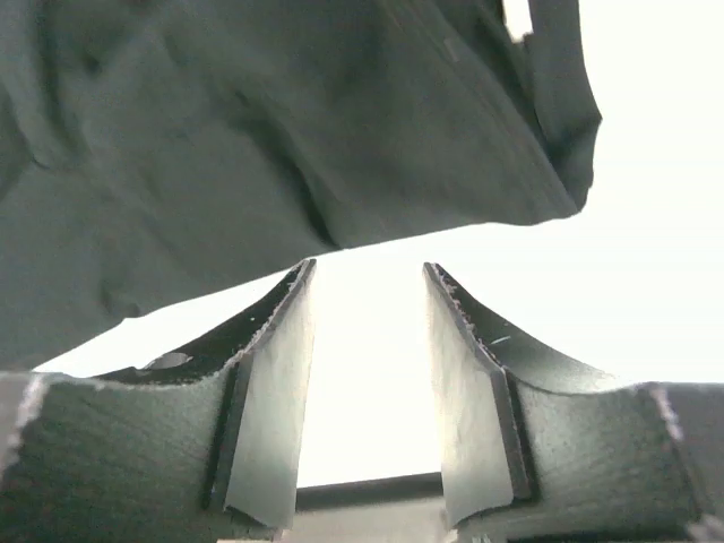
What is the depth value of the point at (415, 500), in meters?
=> 0.334
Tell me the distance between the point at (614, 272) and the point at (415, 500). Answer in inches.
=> 8.6
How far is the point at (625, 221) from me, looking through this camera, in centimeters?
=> 26.0
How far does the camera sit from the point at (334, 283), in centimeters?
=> 28.5
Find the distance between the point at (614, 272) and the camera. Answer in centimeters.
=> 26.9
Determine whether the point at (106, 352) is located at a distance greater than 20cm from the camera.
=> yes
